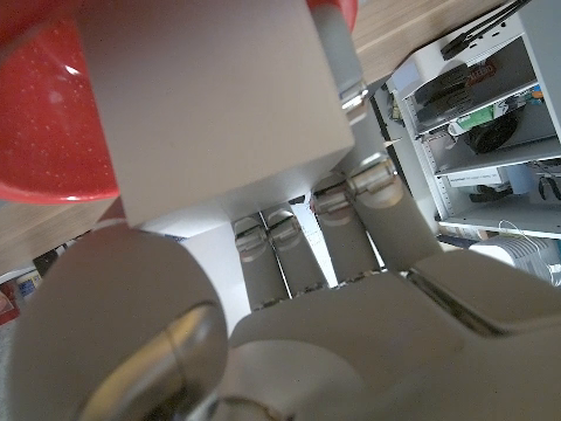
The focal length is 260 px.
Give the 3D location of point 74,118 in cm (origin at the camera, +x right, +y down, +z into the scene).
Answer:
(-10.6, -4.3, 12.2)

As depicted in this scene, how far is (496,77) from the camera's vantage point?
180.5cm

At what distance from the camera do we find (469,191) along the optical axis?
207.7 cm

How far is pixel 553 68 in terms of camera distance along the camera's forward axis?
1.184 meters

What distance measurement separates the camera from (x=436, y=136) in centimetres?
196.4

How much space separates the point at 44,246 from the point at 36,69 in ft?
1.509

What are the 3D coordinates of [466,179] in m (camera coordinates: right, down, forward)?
(1.224, -0.184, 1.930)

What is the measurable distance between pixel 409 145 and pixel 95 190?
2.294 metres

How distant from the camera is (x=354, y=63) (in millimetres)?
89

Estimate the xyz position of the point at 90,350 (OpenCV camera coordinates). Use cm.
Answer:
(-3.5, 2.4, 4.3)

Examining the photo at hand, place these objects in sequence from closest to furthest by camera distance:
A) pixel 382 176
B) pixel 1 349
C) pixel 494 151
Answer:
pixel 382 176
pixel 1 349
pixel 494 151

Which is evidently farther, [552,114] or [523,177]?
[523,177]

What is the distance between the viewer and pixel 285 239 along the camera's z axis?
0.423ft

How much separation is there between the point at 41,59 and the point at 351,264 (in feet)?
0.494

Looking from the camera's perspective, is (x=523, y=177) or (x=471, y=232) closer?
(x=523, y=177)

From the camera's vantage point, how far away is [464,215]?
2.037 metres

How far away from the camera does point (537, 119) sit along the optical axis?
171.9 cm

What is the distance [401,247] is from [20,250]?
0.538m

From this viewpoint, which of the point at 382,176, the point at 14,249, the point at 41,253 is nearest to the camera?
the point at 382,176

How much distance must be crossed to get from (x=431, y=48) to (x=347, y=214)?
15.86 inches

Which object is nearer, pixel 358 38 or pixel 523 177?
pixel 358 38

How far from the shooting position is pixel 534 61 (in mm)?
1183

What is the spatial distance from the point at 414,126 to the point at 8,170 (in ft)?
7.550
